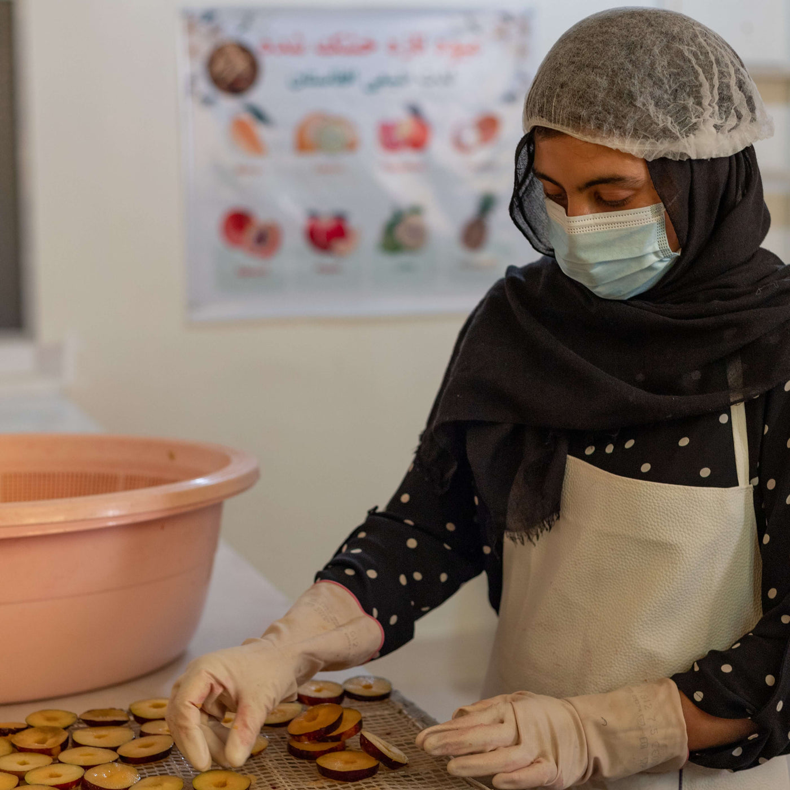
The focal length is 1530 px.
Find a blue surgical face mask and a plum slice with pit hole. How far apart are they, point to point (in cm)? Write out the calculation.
Blue surgical face mask: pixel (612, 249), depth ≈ 155.3 cm
Plum slice with pit hole: pixel (347, 766), depth ≈ 142.9 cm
Difference in the image plane ≈ 56.3 cm
Depth difference = 155.3 - 142.9 = 12.4 cm
Distance = √(difference in the image plane² + depth difference²) = √(56.3² + 12.4²) = 57.6 cm
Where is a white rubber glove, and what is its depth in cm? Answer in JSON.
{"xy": [266, 673], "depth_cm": 147.4}
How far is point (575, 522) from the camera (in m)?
1.599
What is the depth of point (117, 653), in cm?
164.3
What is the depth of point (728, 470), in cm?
150.9
